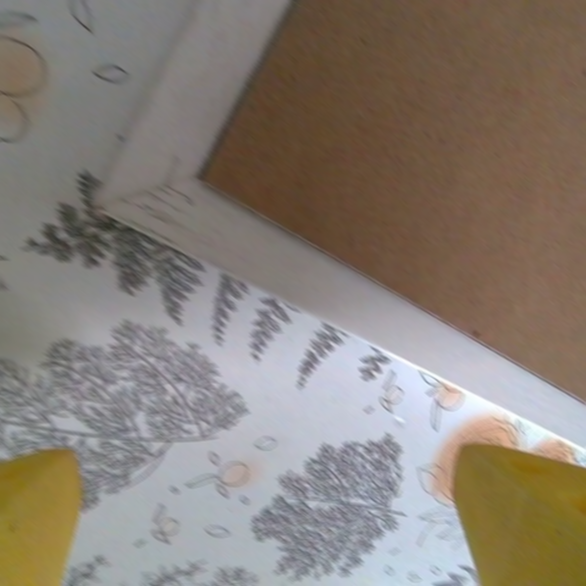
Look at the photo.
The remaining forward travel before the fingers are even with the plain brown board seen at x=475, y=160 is 2.7 in.
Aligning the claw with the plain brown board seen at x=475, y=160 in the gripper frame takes 2.3 in to the right and 1.9 in up.
